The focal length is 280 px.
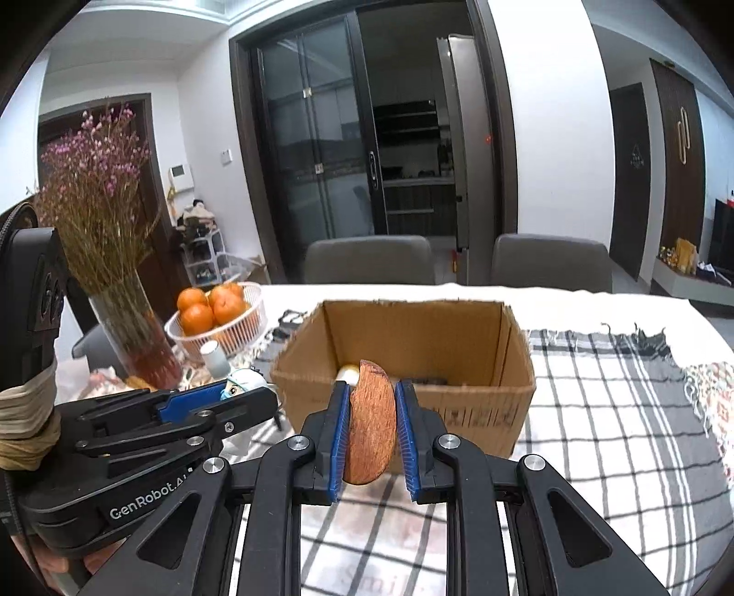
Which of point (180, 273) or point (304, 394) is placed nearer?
point (304, 394)

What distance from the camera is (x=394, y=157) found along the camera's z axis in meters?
3.208

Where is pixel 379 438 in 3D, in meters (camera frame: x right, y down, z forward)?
(0.003, 0.047, 0.101)

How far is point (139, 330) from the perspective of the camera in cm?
39.6

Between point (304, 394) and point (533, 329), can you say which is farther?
point (533, 329)

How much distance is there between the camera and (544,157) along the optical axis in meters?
1.037

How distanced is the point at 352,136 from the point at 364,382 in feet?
5.280

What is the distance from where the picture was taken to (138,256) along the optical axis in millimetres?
394

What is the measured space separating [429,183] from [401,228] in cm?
67.2

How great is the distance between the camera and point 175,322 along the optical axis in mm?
574

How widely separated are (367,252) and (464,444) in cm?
70.6

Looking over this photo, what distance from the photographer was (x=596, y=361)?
374mm

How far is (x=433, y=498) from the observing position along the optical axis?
0.212 feet

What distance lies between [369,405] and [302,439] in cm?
3.6

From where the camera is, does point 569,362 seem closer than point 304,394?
No

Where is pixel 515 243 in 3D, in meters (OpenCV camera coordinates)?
(0.380, -0.190, 0.659)

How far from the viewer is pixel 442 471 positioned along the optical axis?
0.069 metres

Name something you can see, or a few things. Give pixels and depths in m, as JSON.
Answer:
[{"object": "cardboard box", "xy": [413, 335], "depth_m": 0.353}, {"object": "checked cloth", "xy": [597, 436], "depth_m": 0.261}]
